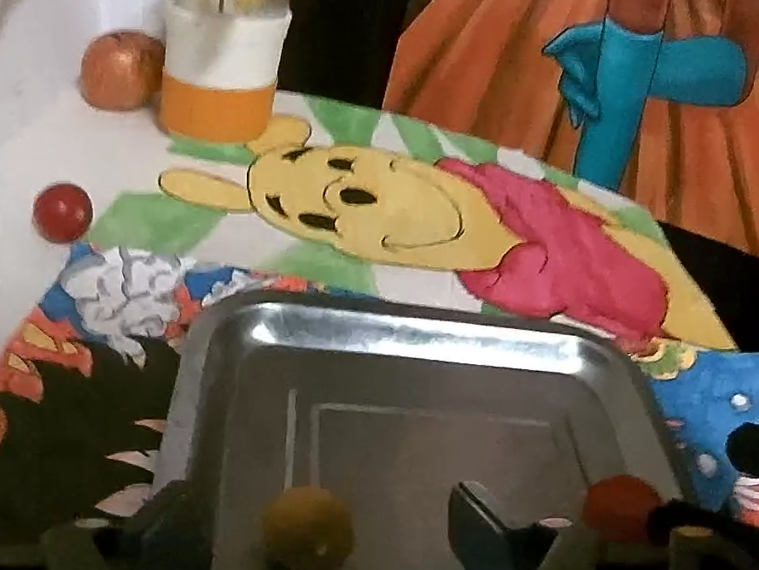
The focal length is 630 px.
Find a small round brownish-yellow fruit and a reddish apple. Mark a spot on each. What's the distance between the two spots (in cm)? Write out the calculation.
Small round brownish-yellow fruit: pixel (306, 531), depth ≈ 18.3 cm
Reddish apple: pixel (121, 71), depth ≈ 41.4 cm
Difference across the image ≈ 28.8 cm
Depth difference = 41.4 − 18.3 = 23.1 cm
Distance = √(difference across the image² + depth difference²) = √(28.8² + 23.1²) = 36.9 cm
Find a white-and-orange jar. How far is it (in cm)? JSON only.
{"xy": [224, 78], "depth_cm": 38.3}
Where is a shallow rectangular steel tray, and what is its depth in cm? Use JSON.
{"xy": [403, 338], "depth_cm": 28.1}
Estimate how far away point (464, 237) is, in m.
0.382
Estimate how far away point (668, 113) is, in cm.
63.8
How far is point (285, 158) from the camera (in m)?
0.427
